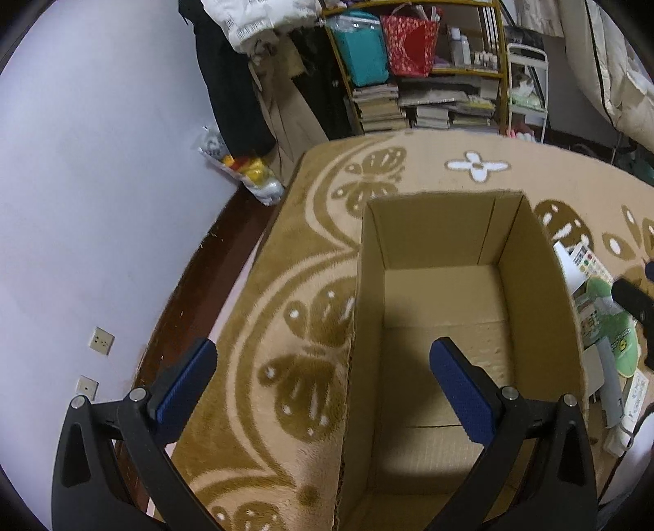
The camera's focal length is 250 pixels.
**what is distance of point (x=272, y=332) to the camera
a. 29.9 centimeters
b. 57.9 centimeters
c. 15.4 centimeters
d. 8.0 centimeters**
a

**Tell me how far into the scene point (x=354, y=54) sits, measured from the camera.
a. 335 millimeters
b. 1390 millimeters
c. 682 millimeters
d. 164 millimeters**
c

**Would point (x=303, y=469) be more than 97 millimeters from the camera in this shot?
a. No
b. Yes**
b

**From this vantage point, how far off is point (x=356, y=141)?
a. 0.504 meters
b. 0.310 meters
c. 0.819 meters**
a

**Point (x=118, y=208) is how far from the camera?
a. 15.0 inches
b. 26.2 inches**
b

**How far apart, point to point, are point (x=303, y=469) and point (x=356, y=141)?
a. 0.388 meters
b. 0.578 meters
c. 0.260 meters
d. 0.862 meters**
b

